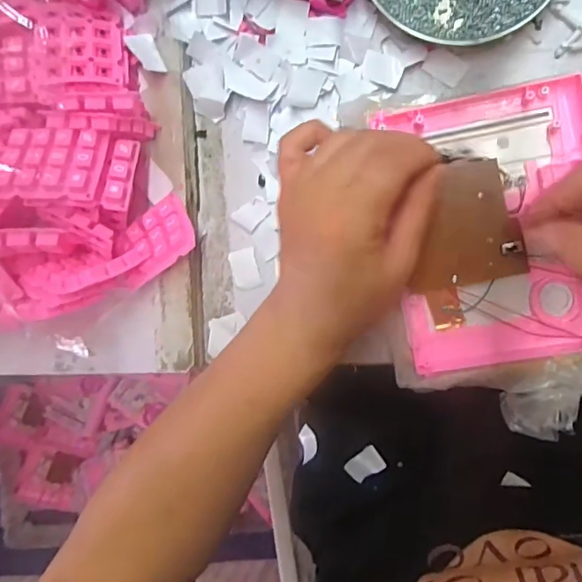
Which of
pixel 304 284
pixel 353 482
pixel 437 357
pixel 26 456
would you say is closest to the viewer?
pixel 304 284

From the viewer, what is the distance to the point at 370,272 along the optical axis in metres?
0.24

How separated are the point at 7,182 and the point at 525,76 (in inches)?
13.12

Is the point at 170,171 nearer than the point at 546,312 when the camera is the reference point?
No

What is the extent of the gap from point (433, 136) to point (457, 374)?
14.9 cm

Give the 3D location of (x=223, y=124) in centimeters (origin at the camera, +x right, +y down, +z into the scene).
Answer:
(-4.8, -12.6, 36.8)

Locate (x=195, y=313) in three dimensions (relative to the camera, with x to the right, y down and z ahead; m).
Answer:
(-0.064, 0.012, 0.386)

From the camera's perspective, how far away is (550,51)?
0.29m

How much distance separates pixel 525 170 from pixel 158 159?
25.9 centimetres

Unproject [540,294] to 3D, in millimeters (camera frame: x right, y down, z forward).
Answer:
(156, 2, 292)

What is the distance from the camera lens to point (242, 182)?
37.2cm

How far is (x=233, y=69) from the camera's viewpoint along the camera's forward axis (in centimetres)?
34.5

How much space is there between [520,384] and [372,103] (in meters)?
0.20

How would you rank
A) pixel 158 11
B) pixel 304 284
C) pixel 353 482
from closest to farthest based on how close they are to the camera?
pixel 304 284 < pixel 158 11 < pixel 353 482

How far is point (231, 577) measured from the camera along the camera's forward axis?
3.371 feet

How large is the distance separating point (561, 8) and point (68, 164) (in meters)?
0.33

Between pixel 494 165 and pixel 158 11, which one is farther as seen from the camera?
pixel 158 11

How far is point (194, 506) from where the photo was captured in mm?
316

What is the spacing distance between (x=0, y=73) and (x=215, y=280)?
7.68 inches

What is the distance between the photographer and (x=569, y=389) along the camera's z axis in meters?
0.30

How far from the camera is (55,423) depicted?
1.23 meters

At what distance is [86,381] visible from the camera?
1.16 metres

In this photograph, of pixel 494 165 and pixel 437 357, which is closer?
pixel 494 165
